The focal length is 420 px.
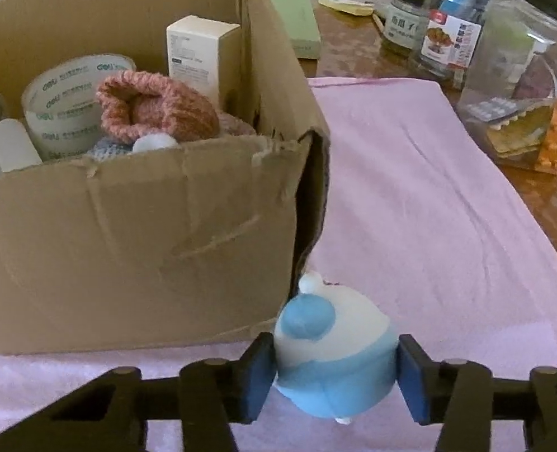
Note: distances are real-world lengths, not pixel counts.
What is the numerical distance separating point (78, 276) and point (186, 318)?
46mm

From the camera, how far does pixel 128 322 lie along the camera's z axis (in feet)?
0.478

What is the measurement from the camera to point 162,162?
0.098 meters

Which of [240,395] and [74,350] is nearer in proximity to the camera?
[240,395]

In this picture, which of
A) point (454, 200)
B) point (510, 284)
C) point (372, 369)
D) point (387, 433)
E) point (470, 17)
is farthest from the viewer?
point (470, 17)

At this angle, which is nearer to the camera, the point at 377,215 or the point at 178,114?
the point at 178,114

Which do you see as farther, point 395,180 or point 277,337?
point 395,180

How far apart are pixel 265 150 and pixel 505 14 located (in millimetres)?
265

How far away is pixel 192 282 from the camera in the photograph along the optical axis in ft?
0.439

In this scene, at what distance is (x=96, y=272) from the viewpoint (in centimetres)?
12.1

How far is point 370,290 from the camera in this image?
0.654 feet

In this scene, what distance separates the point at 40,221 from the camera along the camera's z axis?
0.101 metres

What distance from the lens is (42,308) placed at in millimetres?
131

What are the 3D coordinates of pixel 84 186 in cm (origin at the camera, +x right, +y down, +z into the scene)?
(-4.9, -1.0, 9.7)

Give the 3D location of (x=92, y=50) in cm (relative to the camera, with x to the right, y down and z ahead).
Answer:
(-14.1, -12.9, 26.7)

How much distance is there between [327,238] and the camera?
221 mm

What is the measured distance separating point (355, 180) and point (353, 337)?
151 mm

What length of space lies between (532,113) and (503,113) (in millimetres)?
24

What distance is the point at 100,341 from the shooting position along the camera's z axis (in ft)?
0.508

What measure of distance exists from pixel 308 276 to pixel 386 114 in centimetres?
21.9

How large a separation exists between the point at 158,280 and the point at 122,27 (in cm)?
22.0

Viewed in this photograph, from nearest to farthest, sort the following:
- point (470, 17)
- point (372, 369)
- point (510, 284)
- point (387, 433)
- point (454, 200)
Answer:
1. point (372, 369)
2. point (387, 433)
3. point (510, 284)
4. point (454, 200)
5. point (470, 17)

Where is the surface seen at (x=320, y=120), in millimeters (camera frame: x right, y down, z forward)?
(11, -28, 107)
